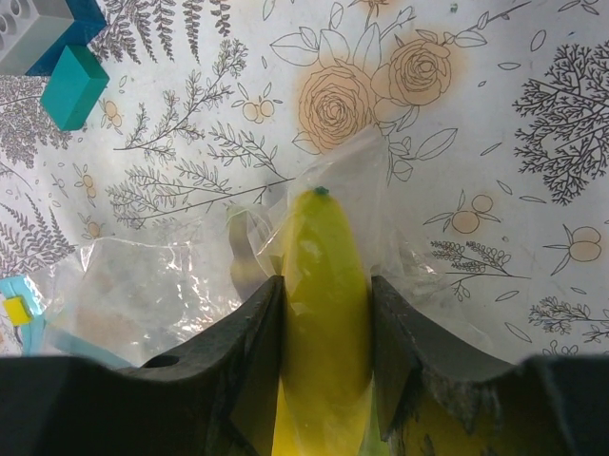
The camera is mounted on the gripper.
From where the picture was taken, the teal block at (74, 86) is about ten inches away.
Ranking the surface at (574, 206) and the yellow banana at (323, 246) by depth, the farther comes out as the surface at (574, 206).
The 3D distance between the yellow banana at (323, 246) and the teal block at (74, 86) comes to eight inches.
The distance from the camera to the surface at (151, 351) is thirteen inches.
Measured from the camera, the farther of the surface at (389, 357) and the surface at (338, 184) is the surface at (338, 184).
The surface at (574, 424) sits one inch from the camera.
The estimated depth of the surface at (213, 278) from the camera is ten inches.
